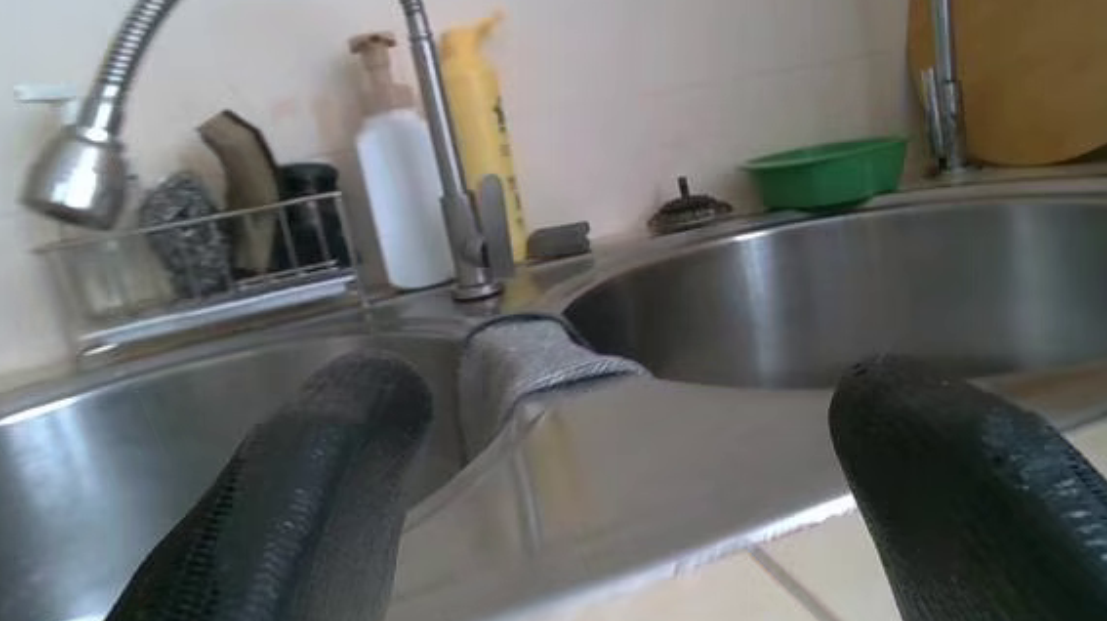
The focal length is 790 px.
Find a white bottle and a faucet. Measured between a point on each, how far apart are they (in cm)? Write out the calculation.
White bottle: pixel (395, 147), depth ~ 57.4 cm
Faucet: pixel (75, 182), depth ~ 35.4 cm
Difference across the image ~ 10.8 cm
Depth difference = 57.4 - 35.4 = 22.0 cm
Straight-line distance = sqrt(difference across the image**2 + depth difference**2) = sqrt(10.8**2 + 22.0**2) = 24.5 cm
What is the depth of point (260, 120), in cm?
60.1
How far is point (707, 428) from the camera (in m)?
0.263
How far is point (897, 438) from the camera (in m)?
0.086
